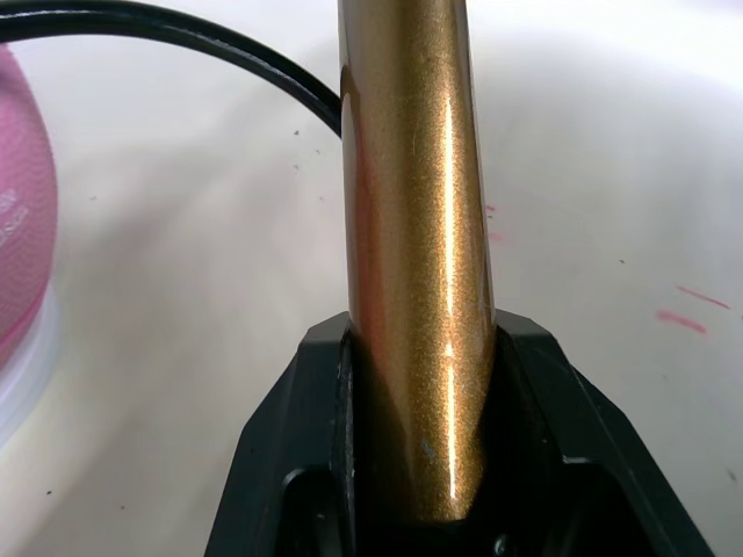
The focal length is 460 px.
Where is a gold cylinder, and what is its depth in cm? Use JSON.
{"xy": [419, 269], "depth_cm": 7.2}
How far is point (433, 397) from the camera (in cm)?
6.7
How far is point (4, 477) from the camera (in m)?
0.145
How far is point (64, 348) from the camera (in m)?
0.171
